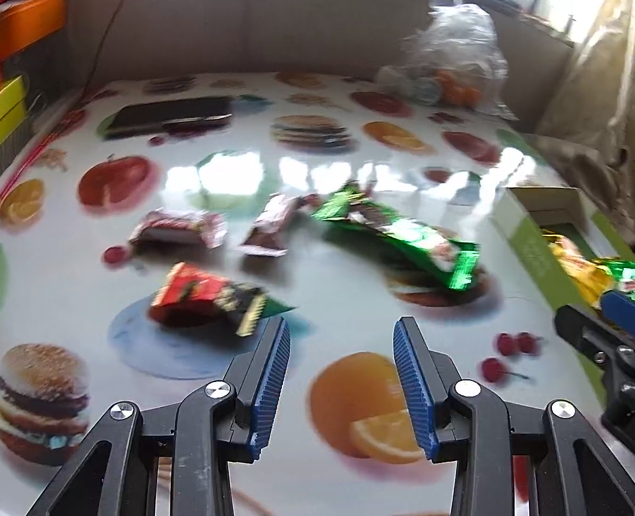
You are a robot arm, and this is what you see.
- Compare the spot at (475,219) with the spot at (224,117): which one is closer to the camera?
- Between the spot at (475,219) and the spot at (224,117), the lens is nearest to the spot at (475,219).
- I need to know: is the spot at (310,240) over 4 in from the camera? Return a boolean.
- true
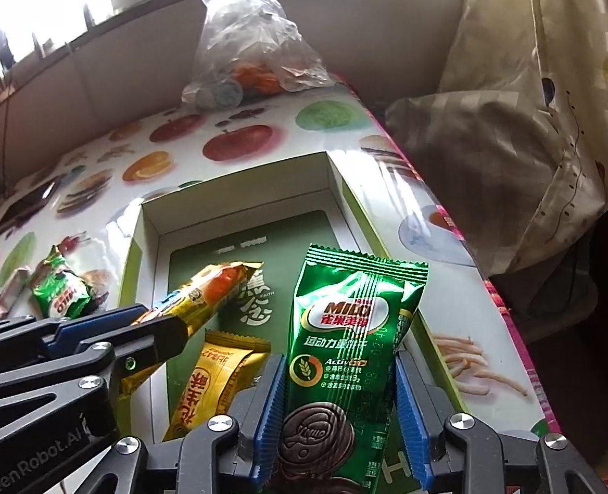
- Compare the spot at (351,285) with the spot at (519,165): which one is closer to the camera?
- Between the spot at (351,285) and the spot at (519,165), the lens is nearest to the spot at (351,285).
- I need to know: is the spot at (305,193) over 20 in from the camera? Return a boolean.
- false
